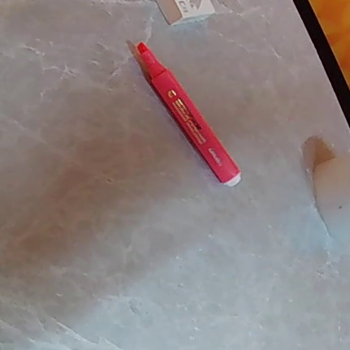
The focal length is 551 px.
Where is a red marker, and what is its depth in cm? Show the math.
Pixel: (188, 119)
Edge pixels: (136, 44), (235, 183)
Span in the image = √((235 − 136)² + (183 − 44)²) = 171 px
True span ≈ 12.3 cm
Depth = focal length × true span ÷ span in the image = 551 × 12.3 ÷ 171 = 39.6 cm
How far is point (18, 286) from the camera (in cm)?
24.5
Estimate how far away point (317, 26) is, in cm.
71.8
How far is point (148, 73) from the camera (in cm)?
37.1
